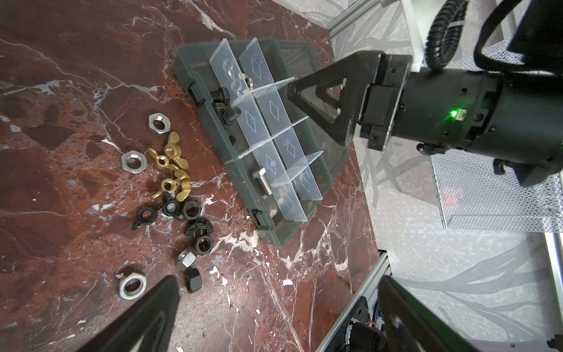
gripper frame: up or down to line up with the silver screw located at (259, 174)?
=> Down
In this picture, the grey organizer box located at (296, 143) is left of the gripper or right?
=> Right
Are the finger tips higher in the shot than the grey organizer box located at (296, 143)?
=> No
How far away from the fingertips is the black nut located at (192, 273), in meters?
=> 0.197 m
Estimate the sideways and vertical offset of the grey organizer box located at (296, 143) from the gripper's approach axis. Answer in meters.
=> Right 0.033 m / down 0.027 m
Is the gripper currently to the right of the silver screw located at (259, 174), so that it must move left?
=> Yes
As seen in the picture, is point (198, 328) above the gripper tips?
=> No
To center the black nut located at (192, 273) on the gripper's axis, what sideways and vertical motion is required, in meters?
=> Left 0.107 m / down 0.125 m
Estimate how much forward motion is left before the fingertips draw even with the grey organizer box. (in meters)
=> 0.288 m
